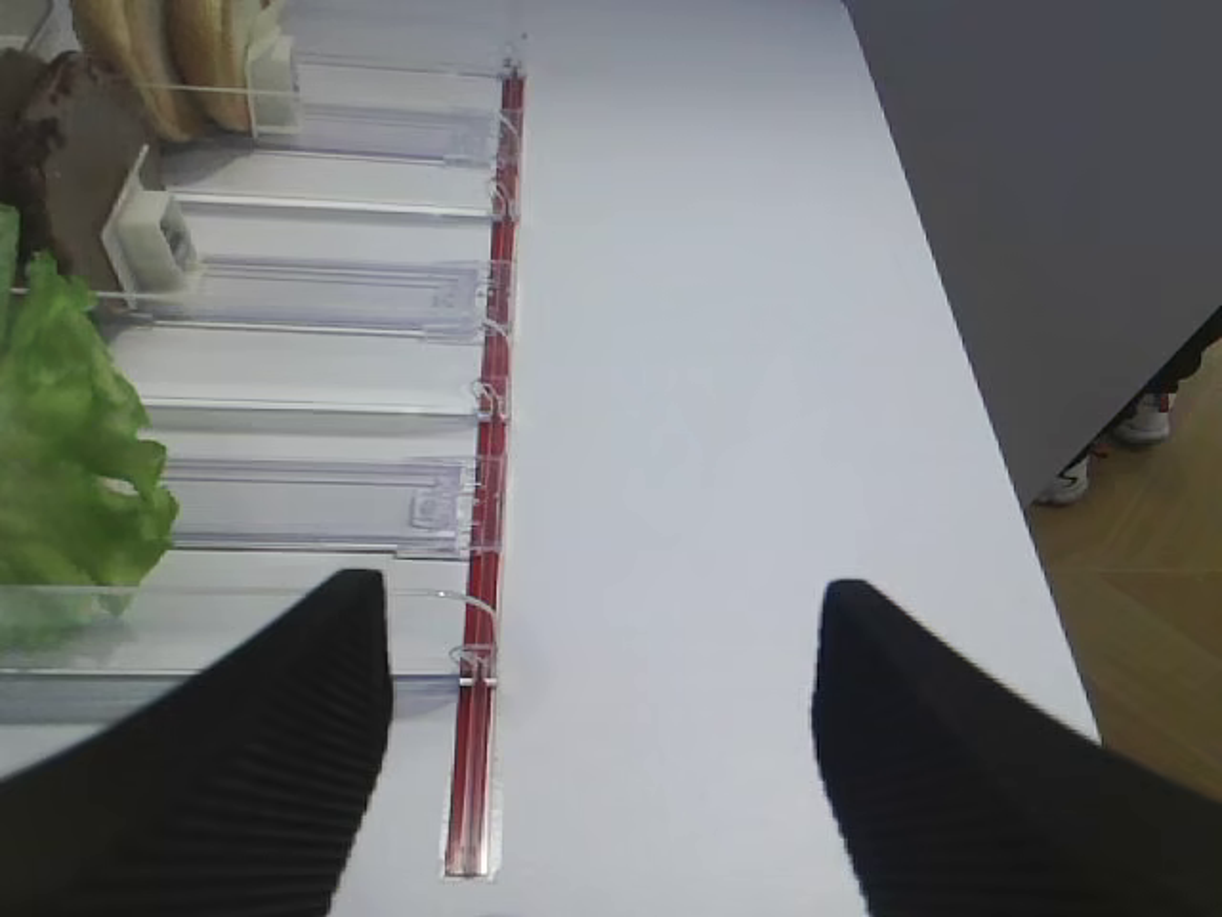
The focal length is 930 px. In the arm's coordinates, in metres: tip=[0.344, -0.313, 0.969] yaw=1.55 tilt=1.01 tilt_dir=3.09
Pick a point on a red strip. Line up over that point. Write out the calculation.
Red strip: at (489, 574)
Spot straight below the gripper: (585, 884)
Offset right in the image ≈ -0.034 m
Offset up in the image ≈ 0.095 m
Image right, in the arm's axes = (cos(yaw), sin(yaw)) = (cos(1.55), sin(1.55)) = (0.021, 1.000)
Image up, in the arm's axes = (-sin(yaw), cos(yaw)) = (-1.000, 0.021)
Move = offset right × image right + offset up × image up = -0.034 × (0.021, 1.000) + 0.095 × (-1.000, 0.021) = (-0.096, -0.032) m
Target = tip + move = (0.344, -0.313) + (-0.096, -0.032) = (0.248, -0.345) m
Distance to move = √((-0.096)² + (-0.032)²) = 0.101 m
Lined up to begin with (within 0.02 m)? 0.101 ≥ 0.02, so no
